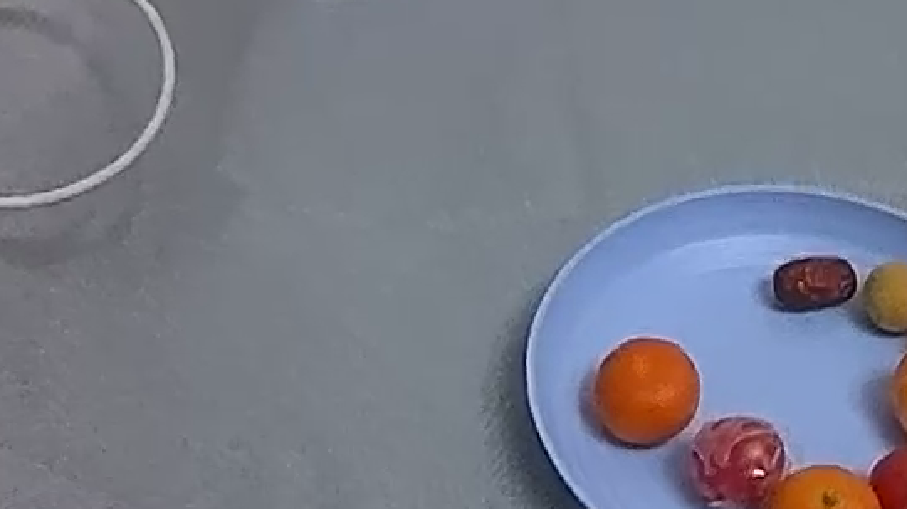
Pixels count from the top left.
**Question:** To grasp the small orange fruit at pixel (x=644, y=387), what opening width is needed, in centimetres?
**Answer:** 3.7cm

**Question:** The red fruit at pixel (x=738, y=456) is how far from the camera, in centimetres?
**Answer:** 40.9cm

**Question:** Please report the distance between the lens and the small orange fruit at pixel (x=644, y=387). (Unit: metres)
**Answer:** 0.429m

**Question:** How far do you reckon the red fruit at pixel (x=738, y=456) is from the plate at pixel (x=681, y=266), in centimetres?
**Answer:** 10.8cm

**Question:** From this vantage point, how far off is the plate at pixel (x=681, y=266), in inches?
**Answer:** 19.4in

